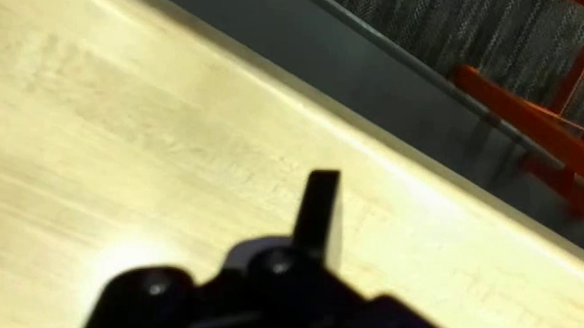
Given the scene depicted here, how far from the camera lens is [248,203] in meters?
0.315

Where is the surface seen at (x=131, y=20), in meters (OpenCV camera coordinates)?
(-0.063, -0.058, 0.280)

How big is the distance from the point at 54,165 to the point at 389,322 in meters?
0.238

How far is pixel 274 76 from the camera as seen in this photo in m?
0.299

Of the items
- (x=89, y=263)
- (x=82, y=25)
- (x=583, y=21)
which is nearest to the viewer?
(x=82, y=25)

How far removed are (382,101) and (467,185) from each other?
1.049 m

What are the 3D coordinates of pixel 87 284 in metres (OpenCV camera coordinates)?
(-0.090, 0.054, 0.324)

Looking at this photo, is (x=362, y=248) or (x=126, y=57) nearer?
(x=126, y=57)

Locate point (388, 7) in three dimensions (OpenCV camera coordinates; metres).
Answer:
(0.192, -0.312, 1.296)

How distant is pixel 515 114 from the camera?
1140 millimetres

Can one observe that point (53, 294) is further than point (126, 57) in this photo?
Yes

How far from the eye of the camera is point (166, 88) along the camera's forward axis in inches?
11.48

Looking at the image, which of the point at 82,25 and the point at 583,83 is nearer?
the point at 82,25

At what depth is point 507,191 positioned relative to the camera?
4.877 feet

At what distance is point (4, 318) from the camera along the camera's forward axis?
0.328 m

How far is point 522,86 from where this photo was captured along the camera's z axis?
4.541 feet

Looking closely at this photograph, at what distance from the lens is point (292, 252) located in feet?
0.392

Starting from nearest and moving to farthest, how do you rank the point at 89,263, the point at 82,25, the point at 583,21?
the point at 82,25 < the point at 89,263 < the point at 583,21

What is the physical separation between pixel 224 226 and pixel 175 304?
213mm

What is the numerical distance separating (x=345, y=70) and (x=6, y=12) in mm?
1100

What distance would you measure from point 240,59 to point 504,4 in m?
1.152

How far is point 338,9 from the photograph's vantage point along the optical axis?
1.290 metres

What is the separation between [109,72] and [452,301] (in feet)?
0.667
